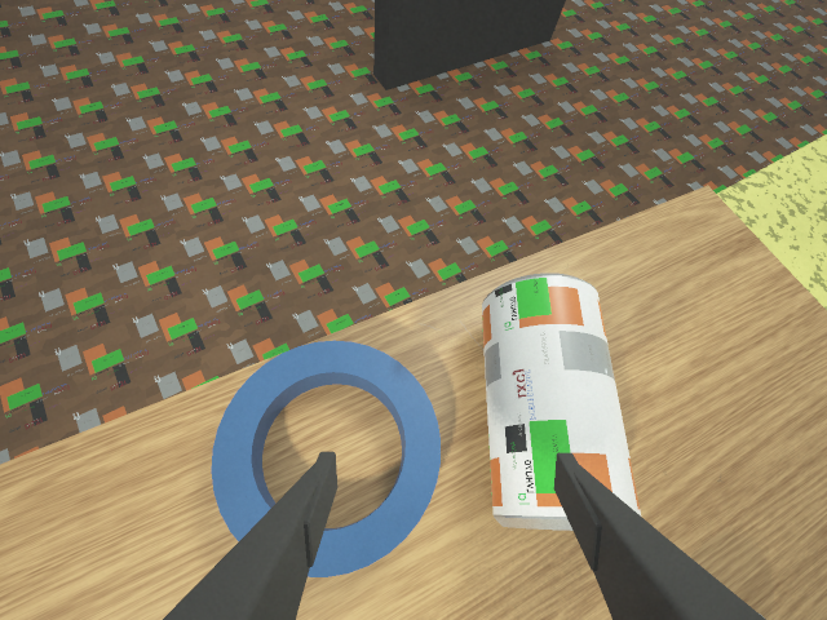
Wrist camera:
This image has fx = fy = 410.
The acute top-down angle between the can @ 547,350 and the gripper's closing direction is 89 deg.
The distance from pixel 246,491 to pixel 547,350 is 6.2 in.
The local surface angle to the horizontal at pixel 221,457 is 0 deg.
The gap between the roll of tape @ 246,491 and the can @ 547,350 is 1.0 in.
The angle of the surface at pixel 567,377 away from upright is 82 deg.
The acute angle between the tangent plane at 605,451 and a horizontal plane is 15 deg.
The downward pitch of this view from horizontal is 64 deg.
